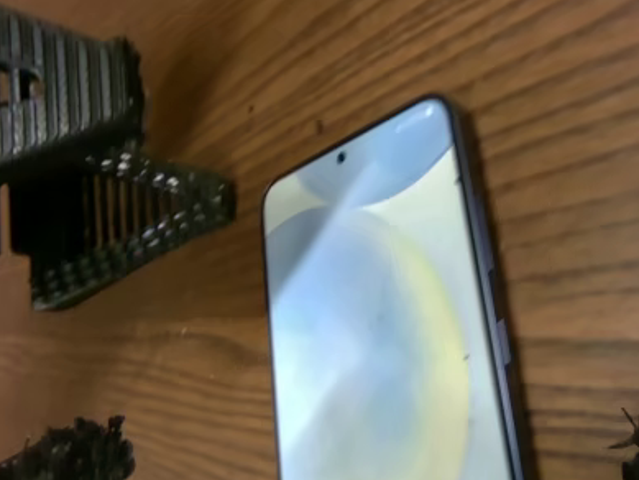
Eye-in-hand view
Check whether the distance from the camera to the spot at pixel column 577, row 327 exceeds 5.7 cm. yes
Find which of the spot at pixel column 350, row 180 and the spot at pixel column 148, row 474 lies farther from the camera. Of the spot at pixel column 350, row 180 and the spot at pixel column 148, row 474, the camera is farther from the spot at pixel column 148, row 474.
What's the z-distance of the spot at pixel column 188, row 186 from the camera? In this image, the depth of the spot at pixel column 188, row 186 is roughly 19.9 cm.
